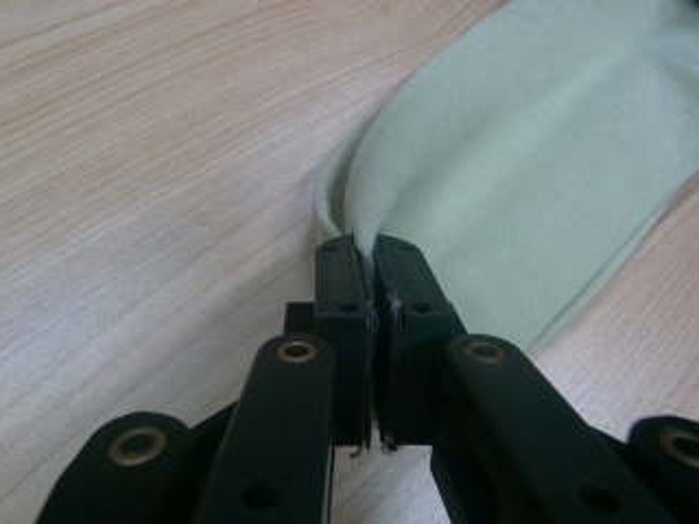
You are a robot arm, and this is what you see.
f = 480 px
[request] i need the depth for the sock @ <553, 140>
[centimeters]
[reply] About 14 cm
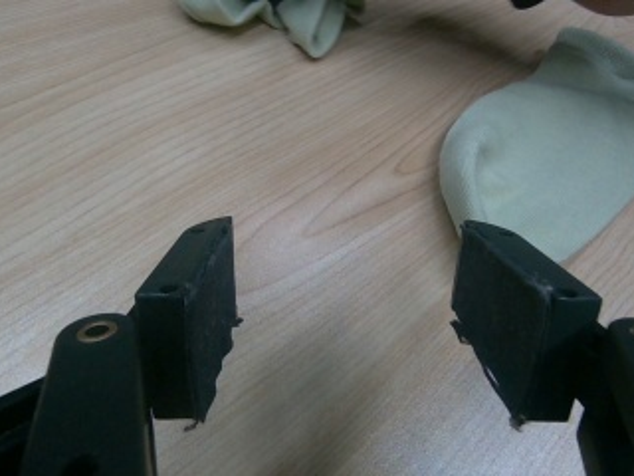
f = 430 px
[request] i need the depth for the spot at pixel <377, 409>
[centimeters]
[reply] About 12 cm
